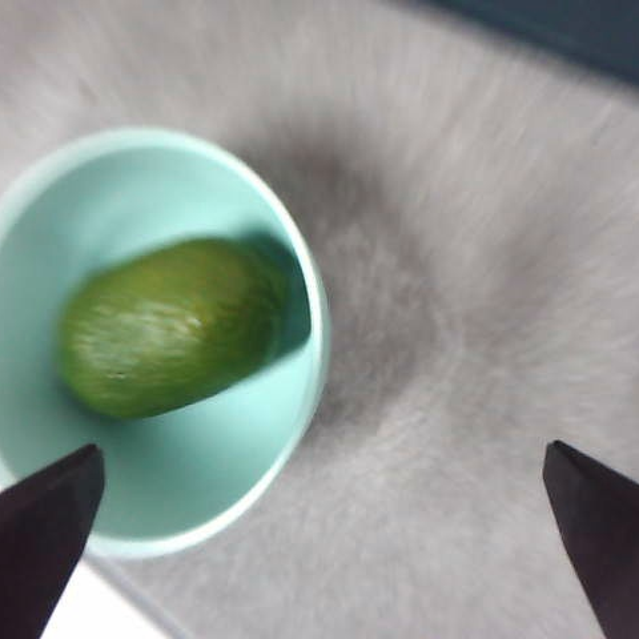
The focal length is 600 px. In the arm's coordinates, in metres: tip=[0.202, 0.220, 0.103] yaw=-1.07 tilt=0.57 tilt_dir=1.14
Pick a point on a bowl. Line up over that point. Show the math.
Bowl: at (113, 200)
Spot straight below the gripper: (413, 425)
Offset right in the picture ≈ -0.097 m
Offset up in the picture ≈ 0.076 m
Picture right, in the arm's axes = (cos(yaw), sin(yaw)) = (cos(-1.07), sin(-1.07)) = (0.480, -0.877)
Picture up, in the arm's axes = (-sin(yaw), cos(yaw)) = (0.877, 0.480)
Move = offset right · picture right + offset up · picture up = -0.097 · (0.480, -0.877) + 0.076 · (0.877, 0.480) = (0.020, 0.122) m
Goal = tip + move = (0.202, 0.220) + (0.020, 0.122) = (0.222, 0.342) m
Length of the move = √(0.020² + 0.122²) = 0.124 m
Lined up before the move (within 0.02 m)? 0.124 ≥ 0.02, so no
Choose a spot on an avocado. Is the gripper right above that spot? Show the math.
Avocado: at (175, 326)
Spot straight below the gripper: (413, 425)
Offset right in the picture ≈ -0.060 m
Offset up in the picture ≈ 0.030 m
Picture right, in the arm's axes = (cos(yaw), sin(yaw)) = (cos(-1.07), sin(-1.07)) = (0.480, -0.877)
Picture up, in the arm's axes = (-sin(yaw), cos(yaw)) = (0.877, 0.480)
Move = offset right · picture right + offset up · picture up = -0.060 · (0.480, -0.877) + 0.030 · (0.877, 0.480) = (-0.002, 0.067) m
Goal = tip + move = (0.202, 0.220) + (-0.002, 0.067) = (0.200, 0.287) m
Length of the move = √((-0.002)² + 0.067²) = 0.067 m
Lined up (within 0.02 m)? 0.067 ≥ 0.02, so no
